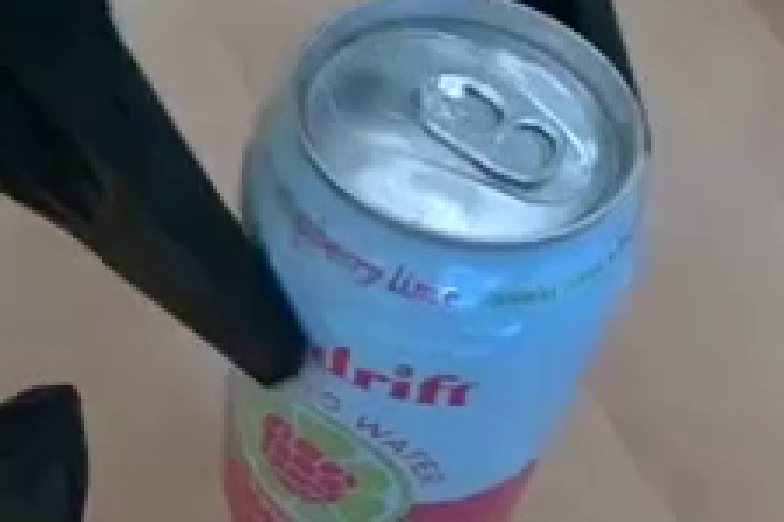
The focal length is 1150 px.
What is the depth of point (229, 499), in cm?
25.0
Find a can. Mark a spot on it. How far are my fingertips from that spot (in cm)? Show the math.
Where the fingertips would meet: at (518, 439), depth ≈ 10.9 cm
Can: at (453, 141), depth ≈ 17.2 cm
Ahead = object depth − fingertip depth = 17.2 − 10.9 = 6.3 cm
Right of the fingertips ≈ -0.4 cm
Down from the fingertips ≈ -3.4 cm
Distance = √(ahead² + right² + down²) = √(6.3² + (-0.4)² + (-3.4)²) = 7.2 cm
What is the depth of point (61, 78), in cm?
16.1
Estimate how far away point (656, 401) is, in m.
0.30
